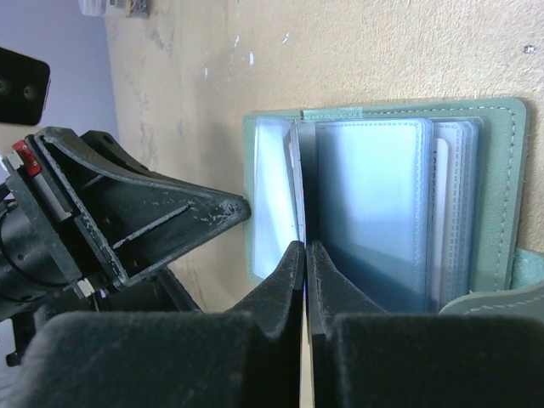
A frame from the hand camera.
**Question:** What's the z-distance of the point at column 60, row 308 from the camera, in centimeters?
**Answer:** 39.9 centimeters

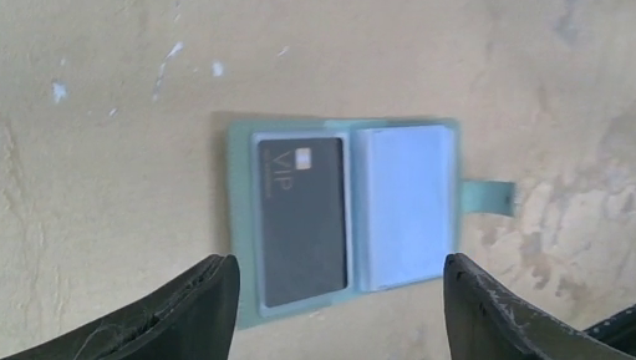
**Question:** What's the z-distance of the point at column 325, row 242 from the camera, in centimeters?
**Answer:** 29.0 centimeters

